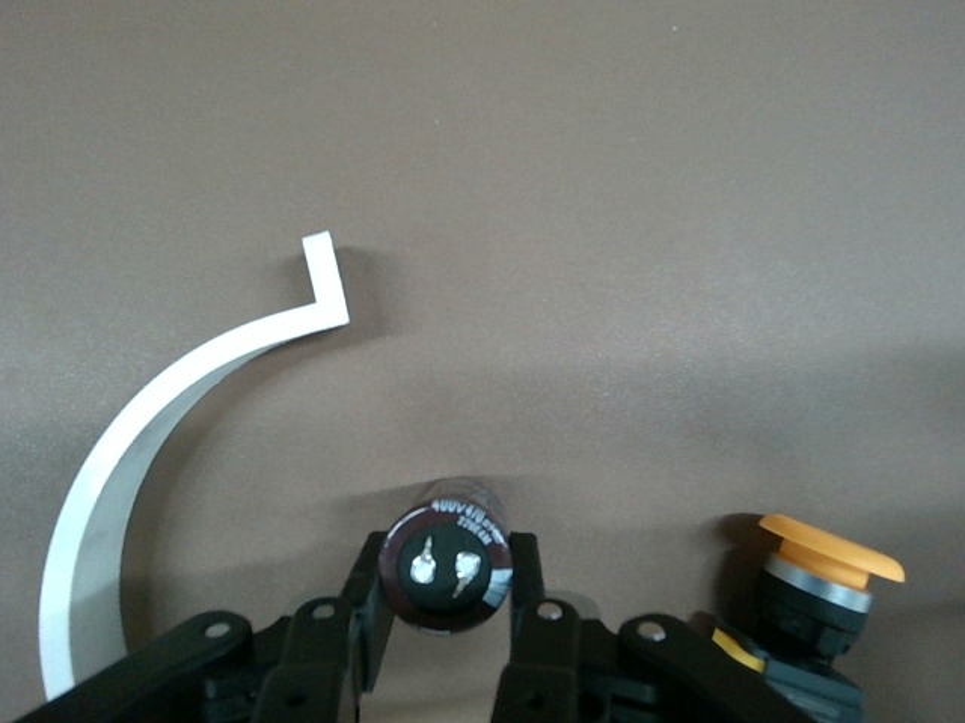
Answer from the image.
> Can you tell how far the capacitor is from the camera in m? Roughly is fine.
0.13
> How wide do my fingers need to spread to hold the capacitor in m? Roughly is fine.
0.03
